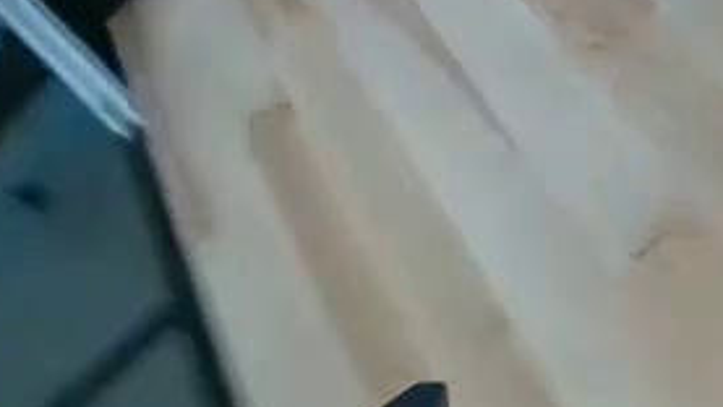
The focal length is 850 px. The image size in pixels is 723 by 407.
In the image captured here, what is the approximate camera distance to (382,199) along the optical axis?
43.0 cm

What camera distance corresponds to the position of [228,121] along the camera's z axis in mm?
534

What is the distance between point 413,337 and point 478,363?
0.038m

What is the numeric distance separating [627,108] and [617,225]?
0.055 metres

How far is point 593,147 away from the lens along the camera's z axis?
0.363 meters

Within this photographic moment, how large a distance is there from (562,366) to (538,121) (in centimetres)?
11.9

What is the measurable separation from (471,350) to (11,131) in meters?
0.463

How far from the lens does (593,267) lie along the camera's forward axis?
0.339 m

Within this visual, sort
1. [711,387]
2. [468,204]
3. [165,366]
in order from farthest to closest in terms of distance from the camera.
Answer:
[165,366]
[468,204]
[711,387]

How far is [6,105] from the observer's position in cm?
71.4

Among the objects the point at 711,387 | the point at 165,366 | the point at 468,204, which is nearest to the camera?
the point at 711,387

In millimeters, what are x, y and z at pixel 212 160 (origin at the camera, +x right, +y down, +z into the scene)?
(-83, -24, 529)

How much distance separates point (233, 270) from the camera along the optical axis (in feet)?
1.569

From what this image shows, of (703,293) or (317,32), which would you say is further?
(317,32)

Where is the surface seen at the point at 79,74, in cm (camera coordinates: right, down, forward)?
(-17.4, -8.0, 60.2)

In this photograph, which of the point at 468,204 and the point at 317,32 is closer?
the point at 468,204

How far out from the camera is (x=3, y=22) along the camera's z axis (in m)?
0.606

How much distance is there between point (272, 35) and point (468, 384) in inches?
10.81

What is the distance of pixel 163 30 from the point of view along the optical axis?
0.622 m

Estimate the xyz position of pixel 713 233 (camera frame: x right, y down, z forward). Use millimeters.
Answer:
(136, 11, 312)

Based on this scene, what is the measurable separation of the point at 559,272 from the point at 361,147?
0.145 metres

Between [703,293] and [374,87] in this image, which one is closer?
[703,293]

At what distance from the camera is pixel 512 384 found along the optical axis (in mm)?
341
